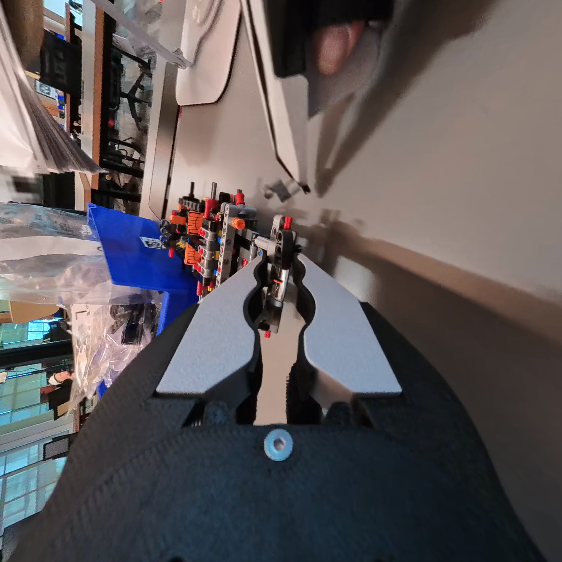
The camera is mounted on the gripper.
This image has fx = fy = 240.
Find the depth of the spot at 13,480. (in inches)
It's 188.4 in away.

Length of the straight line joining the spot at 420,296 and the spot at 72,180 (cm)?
They're about 342.5 cm apart.

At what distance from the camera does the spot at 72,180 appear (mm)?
Maybe 2472 mm.

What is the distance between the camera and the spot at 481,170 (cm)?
I'd say 11.1 cm.

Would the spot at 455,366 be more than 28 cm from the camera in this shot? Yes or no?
No.

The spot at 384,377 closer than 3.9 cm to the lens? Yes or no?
No.

